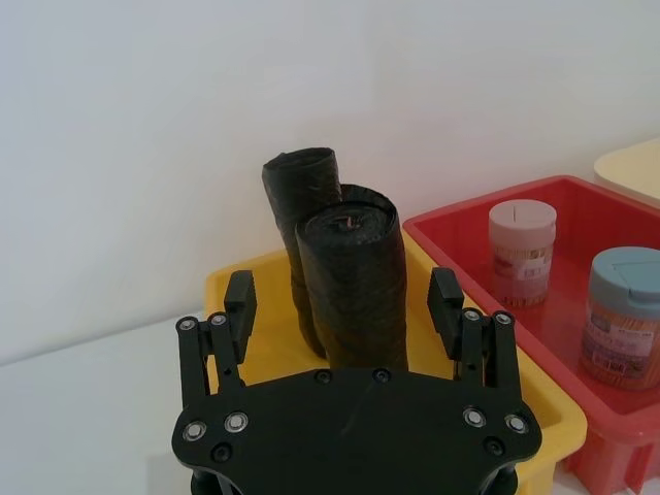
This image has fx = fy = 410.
[request] How far from the camera would you say the surface at (141,385) is in inches?
[reply] 14.4 inches
[request] The surface at (623,60) vs the surface at (343,65), which is nearer the lens?
[reply] The surface at (343,65)
[request] camera to the surface at (90,415) distance pls
Report lengths in inches.
[reply] 13.6 inches
